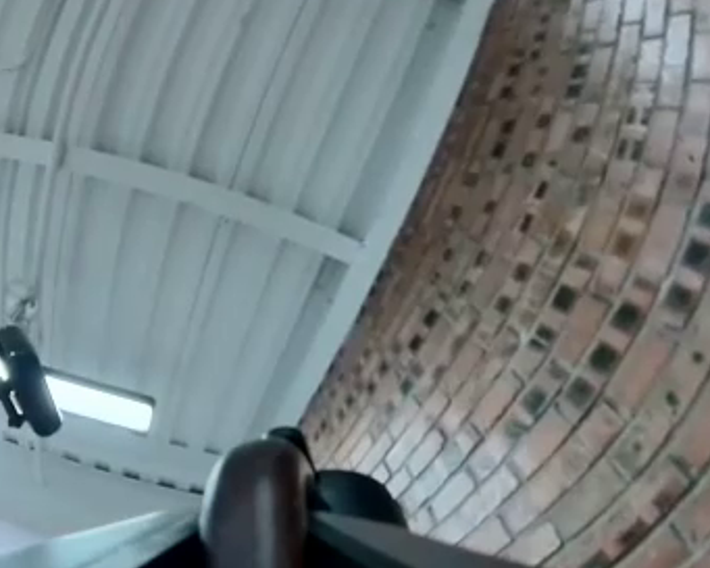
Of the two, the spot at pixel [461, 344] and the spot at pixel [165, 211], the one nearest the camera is the spot at pixel [461, 344].
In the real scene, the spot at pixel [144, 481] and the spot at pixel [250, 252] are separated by 6.0 feet, point to point.
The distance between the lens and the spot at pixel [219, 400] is 5.3 feet.
